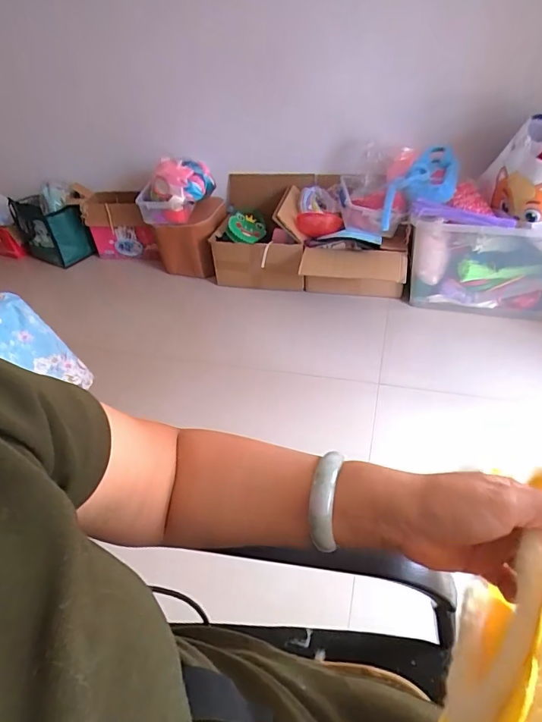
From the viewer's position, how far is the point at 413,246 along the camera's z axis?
141.3 centimetres

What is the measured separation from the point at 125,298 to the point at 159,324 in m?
0.263

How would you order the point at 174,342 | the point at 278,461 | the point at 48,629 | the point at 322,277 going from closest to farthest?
1. the point at 48,629
2. the point at 278,461
3. the point at 322,277
4. the point at 174,342

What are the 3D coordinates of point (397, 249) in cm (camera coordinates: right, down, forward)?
(42.4, -37.5, 147.3)

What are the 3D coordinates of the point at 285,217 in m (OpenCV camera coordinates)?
(0.052, -0.505, 1.541)

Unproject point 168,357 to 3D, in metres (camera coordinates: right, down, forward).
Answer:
(-0.381, -0.013, 1.640)

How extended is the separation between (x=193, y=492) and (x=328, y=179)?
1554 millimetres

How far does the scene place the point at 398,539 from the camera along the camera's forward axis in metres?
0.292

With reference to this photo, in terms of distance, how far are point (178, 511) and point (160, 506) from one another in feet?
0.044

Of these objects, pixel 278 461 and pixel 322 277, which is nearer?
pixel 278 461

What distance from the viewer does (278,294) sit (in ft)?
5.704

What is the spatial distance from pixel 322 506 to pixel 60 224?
1930 mm

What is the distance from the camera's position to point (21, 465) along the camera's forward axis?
0.200 metres

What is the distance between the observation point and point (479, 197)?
1357 millimetres

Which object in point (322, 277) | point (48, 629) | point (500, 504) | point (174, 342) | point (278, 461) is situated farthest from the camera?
point (174, 342)

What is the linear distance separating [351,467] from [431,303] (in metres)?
1.347

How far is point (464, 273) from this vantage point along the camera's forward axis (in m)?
1.406

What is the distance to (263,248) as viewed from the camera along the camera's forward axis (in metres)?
1.626

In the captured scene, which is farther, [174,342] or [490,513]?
[174,342]

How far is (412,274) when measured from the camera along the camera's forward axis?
1.479 metres

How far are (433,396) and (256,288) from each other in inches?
32.18

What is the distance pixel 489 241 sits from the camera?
131.3 cm

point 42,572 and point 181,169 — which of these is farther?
point 181,169
